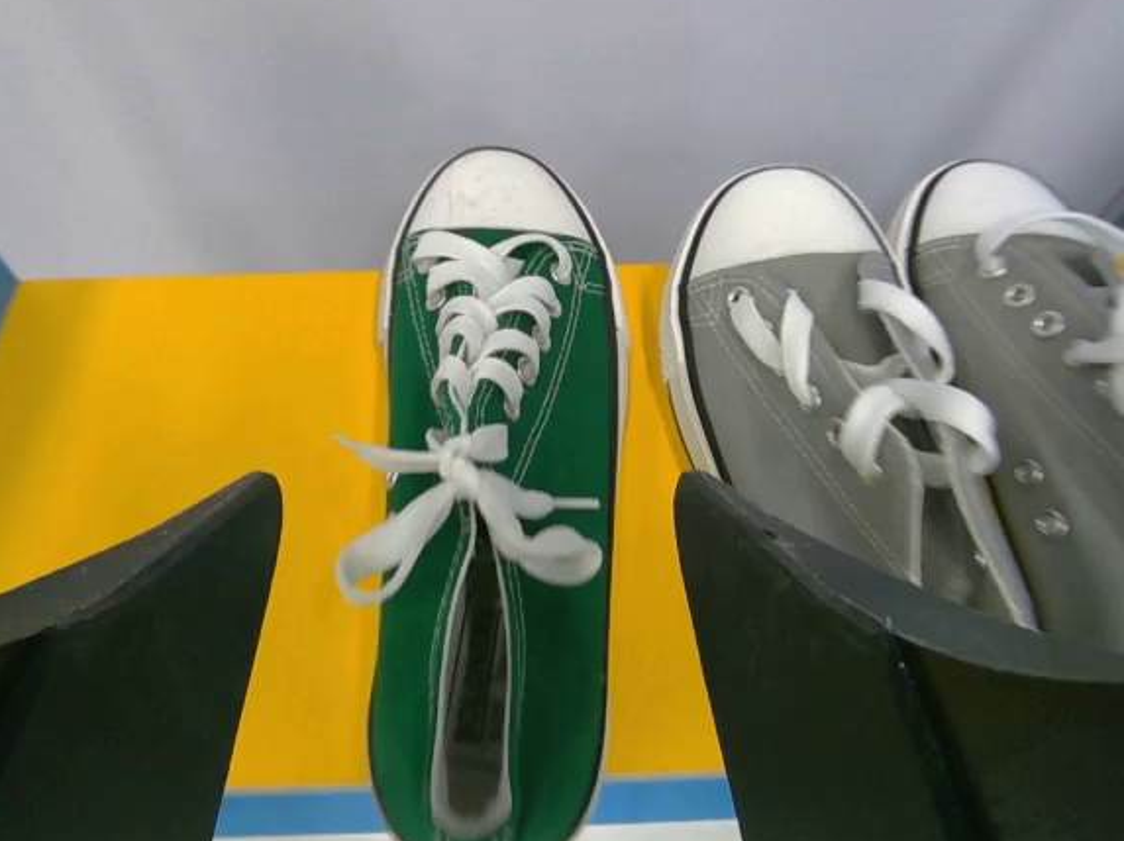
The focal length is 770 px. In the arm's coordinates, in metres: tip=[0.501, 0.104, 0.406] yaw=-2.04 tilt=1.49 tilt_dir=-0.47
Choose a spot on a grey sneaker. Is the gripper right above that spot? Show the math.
Grey sneaker: at (1013, 269)
Spot straight below the gripper: (479, 589)
Offset right in the picture: about 0.184 m
Offset up in the picture: about 0.116 m
Picture right, in the arm's axes = (cos(yaw), sin(yaw)) = (cos(-2.04), sin(-2.04)) = (-0.452, -0.892)
Picture up, in the arm's axes = (-sin(yaw), cos(yaw)) = (0.892, -0.452)
Move = offset right * picture right + offset up * picture up = 0.184 * (-0.452, -0.892) + 0.116 * (0.892, -0.452) = (0.020, -0.217) m
Target = tip + move = (0.501, 0.104) + (0.020, -0.217) = (0.521, -0.113) m
Length of the move = sqrt(0.020^2 + (-0.217)^2) = 0.218 m
Lined up (within 0.02 m)? 0.218 >= 0.02, so no
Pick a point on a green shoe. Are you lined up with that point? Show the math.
Green shoe: at (507, 340)
Spot straight below the gripper: (479, 589)
Offset right in the picture: about 0.008 m
Offset up in the picture: about 0.073 m
Picture right, in the arm's axes = (cos(yaw), sin(yaw)) = (cos(-2.04), sin(-2.04)) = (-0.452, -0.892)
Picture up, in the arm's axes = (-sin(yaw), cos(yaw)) = (0.892, -0.452)
Move = offset right * picture right + offset up * picture up = 0.008 * (-0.452, -0.892) + 0.073 * (0.892, -0.452) = (0.061, -0.040) m
Target = tip + move = (0.501, 0.104) + (0.061, -0.040) = (0.562, 0.064) m
Length of the move = sqrt(0.061^2 + (-0.040)^2) = 0.073 m
Lined up (within 0.02 m)? 0.073 >= 0.02, so no
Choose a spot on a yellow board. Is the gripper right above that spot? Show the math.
Yellow board: at (132, 396)
Spot straight below the gripper: (479, 589)
Offset right in the picture: about -0.137 m
Offset up in the picture: about 0.099 m
Picture right, in the arm's axes = (cos(yaw), sin(yaw)) = (cos(-2.04), sin(-2.04)) = (-0.452, -0.892)
Picture up, in the arm's axes = (-sin(yaw), cos(yaw)) = (0.892, -0.452)
Move = offset right * picture right + offset up * picture up = -0.137 * (-0.452, -0.892) + 0.099 * (0.892, -0.452) = (0.150, 0.077) m
Target = tip + move = (0.501, 0.104) + (0.150, 0.077) = (0.651, 0.181) m
Length of the move = sqrt(0.150^2 + 0.077^2) = 0.169 m
Lined up (within 0.02 m)? 0.169 >= 0.02, so no
